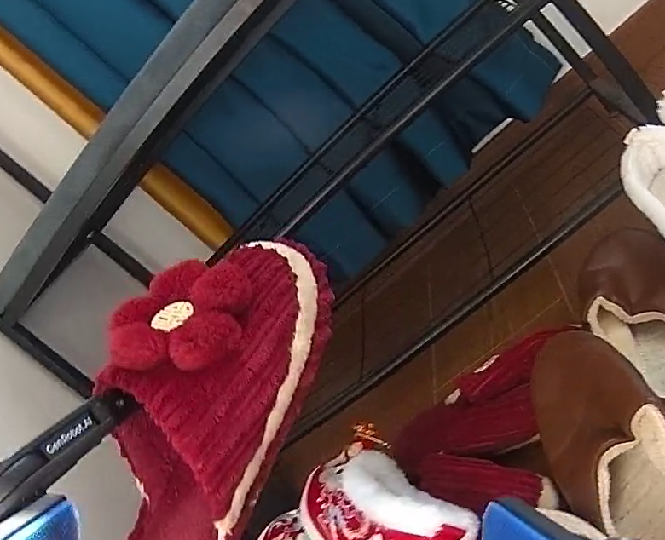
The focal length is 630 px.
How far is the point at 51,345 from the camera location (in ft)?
2.840

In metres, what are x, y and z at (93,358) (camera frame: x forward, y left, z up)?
(0.912, 0.361, -0.128)

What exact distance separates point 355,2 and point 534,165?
346 millimetres

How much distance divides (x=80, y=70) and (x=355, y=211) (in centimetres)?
49.9

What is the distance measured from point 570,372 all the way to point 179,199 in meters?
0.768

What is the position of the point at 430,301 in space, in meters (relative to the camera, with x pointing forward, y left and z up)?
(0.845, -0.131, -0.040)

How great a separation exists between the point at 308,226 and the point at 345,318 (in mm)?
159

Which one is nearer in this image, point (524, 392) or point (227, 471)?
point (227, 471)

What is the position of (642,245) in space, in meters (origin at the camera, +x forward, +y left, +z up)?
(0.546, -0.289, 0.030)

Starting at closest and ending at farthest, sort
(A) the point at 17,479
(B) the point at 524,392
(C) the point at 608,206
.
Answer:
(A) the point at 17,479, (B) the point at 524,392, (C) the point at 608,206

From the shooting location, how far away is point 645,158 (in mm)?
520

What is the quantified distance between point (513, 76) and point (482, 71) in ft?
0.156

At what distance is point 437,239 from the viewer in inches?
37.43

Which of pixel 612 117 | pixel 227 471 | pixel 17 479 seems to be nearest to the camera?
pixel 17 479

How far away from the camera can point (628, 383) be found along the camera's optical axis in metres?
0.386

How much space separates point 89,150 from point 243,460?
0.481 m

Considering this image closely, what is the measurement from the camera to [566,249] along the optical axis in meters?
0.674

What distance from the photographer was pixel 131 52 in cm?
91.6

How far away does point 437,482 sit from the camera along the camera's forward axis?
0.513 m

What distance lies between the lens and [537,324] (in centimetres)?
62.8

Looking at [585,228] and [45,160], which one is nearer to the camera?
[585,228]

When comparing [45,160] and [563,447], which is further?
[45,160]

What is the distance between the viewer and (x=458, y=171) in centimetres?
92.9
